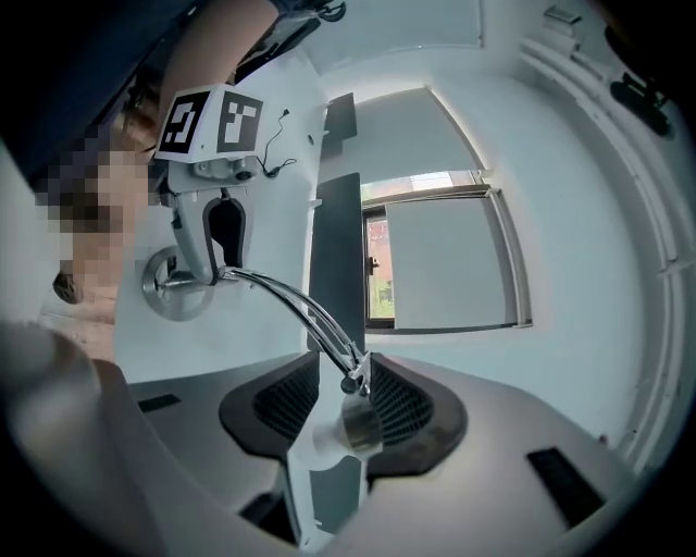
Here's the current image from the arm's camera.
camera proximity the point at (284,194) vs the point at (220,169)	The point at (220,169).
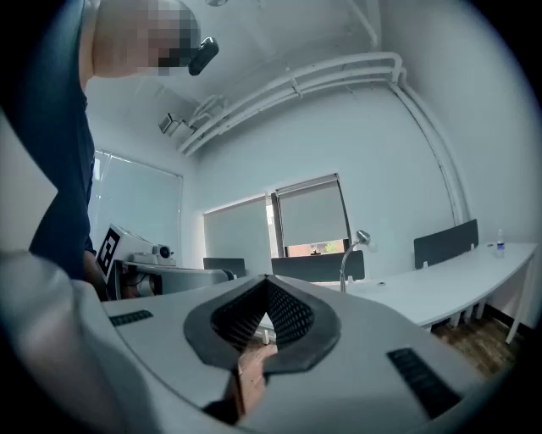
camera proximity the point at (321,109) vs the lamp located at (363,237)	The lamp located at (363,237).
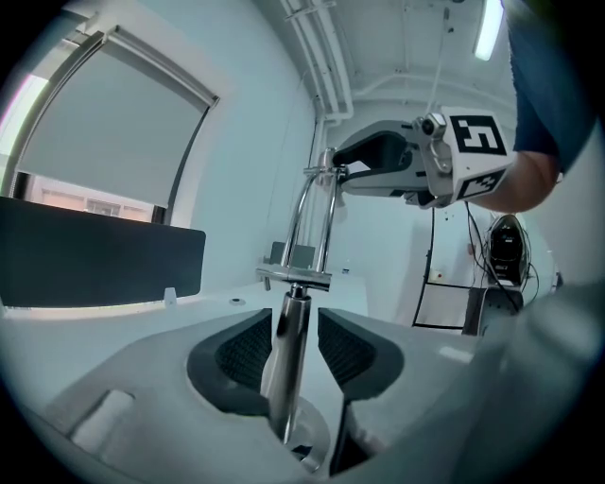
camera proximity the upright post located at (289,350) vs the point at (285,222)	The upright post located at (289,350).
